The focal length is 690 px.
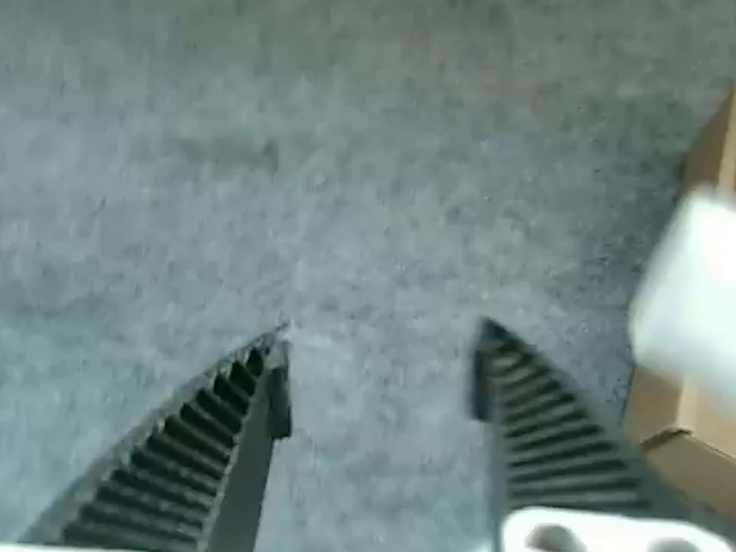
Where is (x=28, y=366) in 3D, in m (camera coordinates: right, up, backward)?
(-0.114, -0.031, -0.230)

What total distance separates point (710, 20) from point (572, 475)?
1.106 ft

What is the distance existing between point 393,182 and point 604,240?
0.287 feet

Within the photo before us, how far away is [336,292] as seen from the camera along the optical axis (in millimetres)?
258

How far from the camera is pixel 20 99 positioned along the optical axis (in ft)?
0.921

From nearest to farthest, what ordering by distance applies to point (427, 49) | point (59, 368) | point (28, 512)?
point (28, 512) → point (59, 368) → point (427, 49)

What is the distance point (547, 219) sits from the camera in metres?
0.286

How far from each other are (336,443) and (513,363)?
12.4 cm

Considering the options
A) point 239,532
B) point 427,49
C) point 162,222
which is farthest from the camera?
point 427,49

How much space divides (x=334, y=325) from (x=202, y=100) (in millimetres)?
117

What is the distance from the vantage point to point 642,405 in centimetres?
23.7

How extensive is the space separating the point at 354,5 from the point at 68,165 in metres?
0.155

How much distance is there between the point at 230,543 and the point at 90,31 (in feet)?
0.902

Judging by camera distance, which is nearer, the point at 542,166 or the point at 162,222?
the point at 162,222

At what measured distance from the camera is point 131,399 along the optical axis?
0.230 metres

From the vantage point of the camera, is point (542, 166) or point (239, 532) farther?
point (542, 166)

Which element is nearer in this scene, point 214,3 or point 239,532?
point 239,532

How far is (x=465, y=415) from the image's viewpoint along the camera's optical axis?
243mm

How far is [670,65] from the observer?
336 millimetres

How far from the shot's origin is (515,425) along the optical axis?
0.341ft

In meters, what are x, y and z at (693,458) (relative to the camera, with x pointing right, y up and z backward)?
(0.096, -0.054, -0.216)

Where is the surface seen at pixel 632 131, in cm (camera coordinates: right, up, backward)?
(11.7, 6.4, -31.4)

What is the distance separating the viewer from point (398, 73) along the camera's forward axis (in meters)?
0.313
